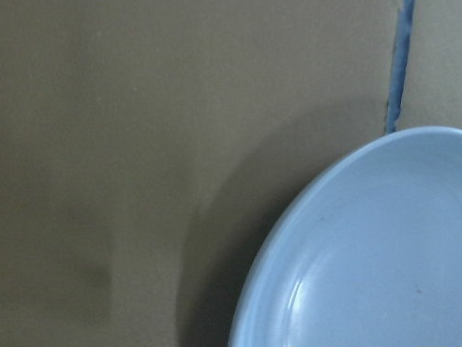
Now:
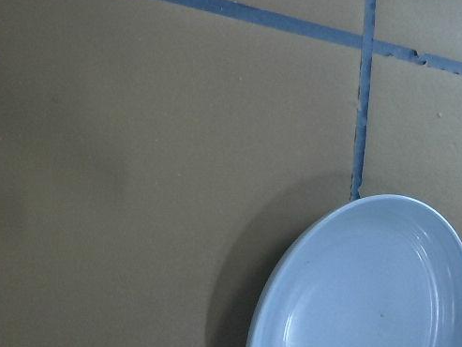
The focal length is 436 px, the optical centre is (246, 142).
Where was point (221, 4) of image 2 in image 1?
out of view
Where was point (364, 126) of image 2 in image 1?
[406, 34]
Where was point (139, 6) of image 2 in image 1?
out of view
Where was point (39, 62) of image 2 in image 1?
out of view
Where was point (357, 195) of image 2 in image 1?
[393, 130]
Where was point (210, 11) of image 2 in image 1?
out of view
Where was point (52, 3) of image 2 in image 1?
out of view
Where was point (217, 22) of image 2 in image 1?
out of view
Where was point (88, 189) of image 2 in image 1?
out of view
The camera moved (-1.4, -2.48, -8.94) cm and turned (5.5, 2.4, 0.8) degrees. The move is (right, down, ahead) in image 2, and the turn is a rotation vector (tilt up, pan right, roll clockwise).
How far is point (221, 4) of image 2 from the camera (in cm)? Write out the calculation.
Match in image 1: out of view, so can't triangulate
Estimated depth ≈ 28.0 cm
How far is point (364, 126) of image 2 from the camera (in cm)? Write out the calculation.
Match in image 1: (406, 34)
Lens distortion: small
With the camera's turn undone = (406, 34) rotated by (-5.5, -2.4, -0.8) degrees = (382, 77)
Shift in y = 77 − 126 = -49 px
Pixels from centre = 77 − 142 = -65 px
Depth = (focal length × move down − pixels from centre × move ahead) / shift = (436 × (-2.48) − (-65) × (-8.94)) / (-49) = (-1081.28 − 581.1) / (-49) = -1662.38 / (-49) = 33.9 cm
